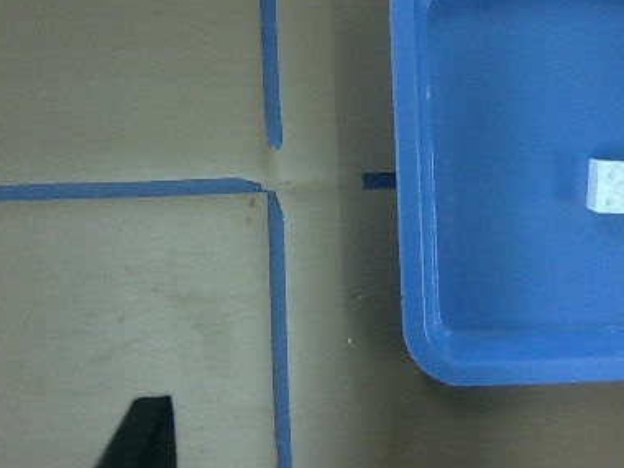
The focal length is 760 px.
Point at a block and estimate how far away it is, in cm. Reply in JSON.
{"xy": [619, 184], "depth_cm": 46.5}
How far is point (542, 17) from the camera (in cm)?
48.1
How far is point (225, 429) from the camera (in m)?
0.491
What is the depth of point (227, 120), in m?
0.486
